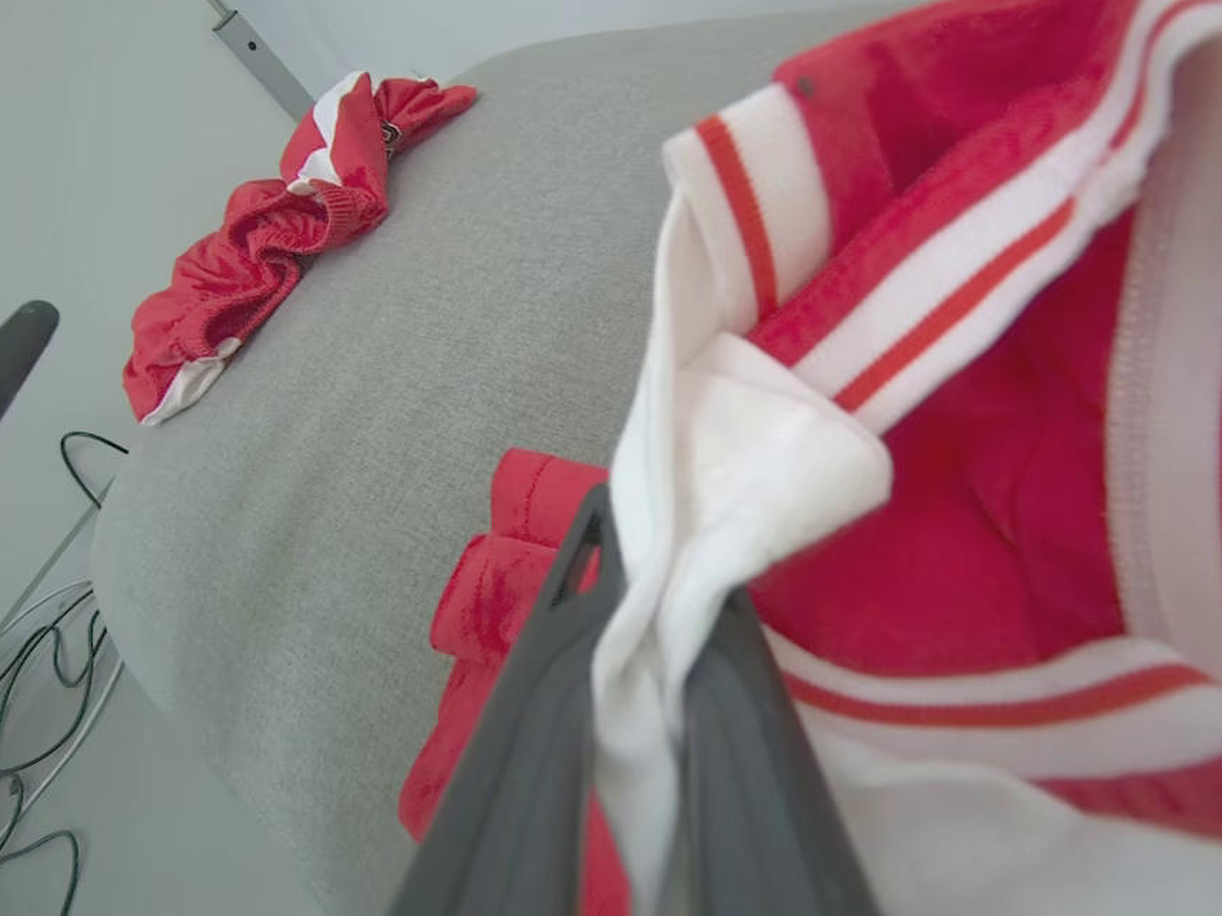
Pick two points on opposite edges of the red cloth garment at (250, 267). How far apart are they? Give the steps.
True span ≈ 27.6 cm
Endpoints: (130, 399), (423, 81)
Span in the image = √((423 - 130)² + (399 - 81)²) = 432 px
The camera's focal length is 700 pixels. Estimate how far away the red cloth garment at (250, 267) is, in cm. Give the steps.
Distance = focal length × true span / span in the image = 700 × 27.6 / 432 = 44.7 cm
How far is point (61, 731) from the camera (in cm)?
90.7
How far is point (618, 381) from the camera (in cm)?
26.0
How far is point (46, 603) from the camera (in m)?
0.97
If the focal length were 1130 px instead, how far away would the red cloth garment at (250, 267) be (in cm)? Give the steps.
Distance = focal length × true span / span in the image = 1130 × 27.6 / 432 = 72.2 cm
